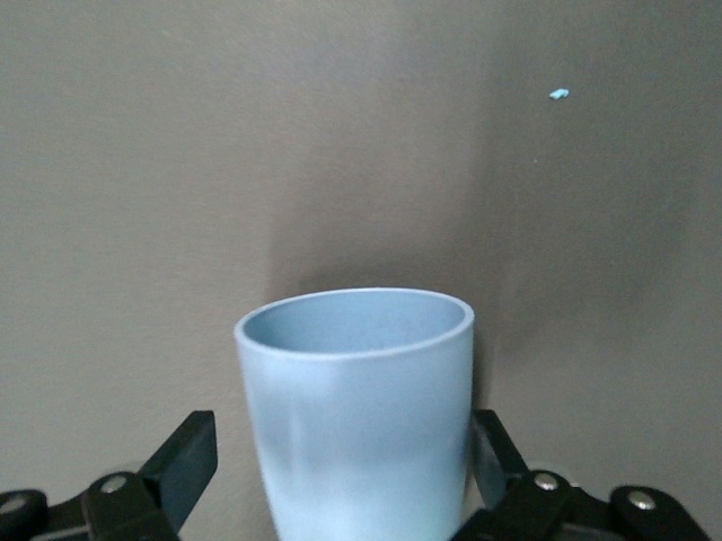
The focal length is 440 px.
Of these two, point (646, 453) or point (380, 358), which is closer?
point (380, 358)

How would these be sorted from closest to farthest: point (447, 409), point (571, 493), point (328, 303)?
point (571, 493), point (447, 409), point (328, 303)

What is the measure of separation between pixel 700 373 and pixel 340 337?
153mm

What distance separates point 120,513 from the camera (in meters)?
0.093

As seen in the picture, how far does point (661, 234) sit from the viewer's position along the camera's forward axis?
18.1cm

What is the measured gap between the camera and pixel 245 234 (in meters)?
0.188

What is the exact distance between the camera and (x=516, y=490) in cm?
10.2

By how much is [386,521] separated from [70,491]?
160 mm

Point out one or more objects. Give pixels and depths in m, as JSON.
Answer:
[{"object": "cup", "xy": [355, 418], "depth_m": 0.121}]

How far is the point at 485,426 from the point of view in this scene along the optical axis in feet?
0.446

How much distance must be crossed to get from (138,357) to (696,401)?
243 mm

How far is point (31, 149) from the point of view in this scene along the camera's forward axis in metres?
0.190

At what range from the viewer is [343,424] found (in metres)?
0.121

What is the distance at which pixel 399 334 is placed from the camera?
17.7 centimetres

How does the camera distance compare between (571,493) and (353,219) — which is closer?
(571,493)

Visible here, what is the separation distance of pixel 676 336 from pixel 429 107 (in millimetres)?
142

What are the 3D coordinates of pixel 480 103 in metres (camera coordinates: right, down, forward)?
(0.048, -0.070, 0.181)

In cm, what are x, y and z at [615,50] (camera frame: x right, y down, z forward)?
(10.3, -9.1, 17.7)
